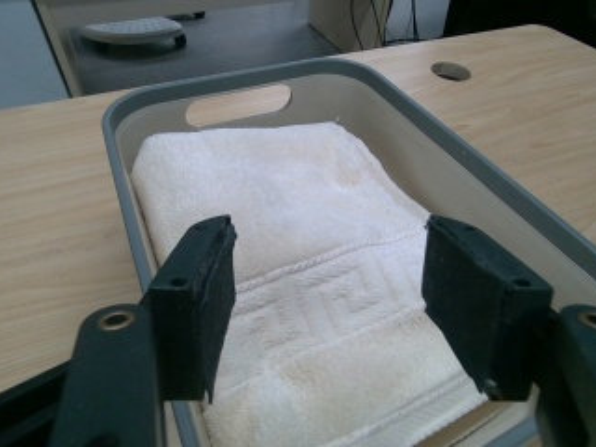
Question: If I'm looking through this camera, how far away is the folded white towel at (302, 280)? Answer in mm. Answer in a sentence.
Answer: It's about 199mm away.

Question: Estimate how far from the lens point (71, 202) is. Answer in mm. Answer in a sentence.
Answer: It's 314mm away.

Question: 800mm — is point (47, 190) closer than that to the camera? Yes or no?
Answer: yes

Question: Okay, point (215, 252) versus point (533, 86): which one's closer to the camera? Tell me briefly.
Answer: Looks like point (215, 252).

Question: Between point (479, 313) and point (161, 110), what's closest to the camera? Tell me briefly.
Answer: Should be point (479, 313).

Question: Let me know the depth of point (446, 144). Answer in mm. Tell me briefly.
Answer: Around 252mm.

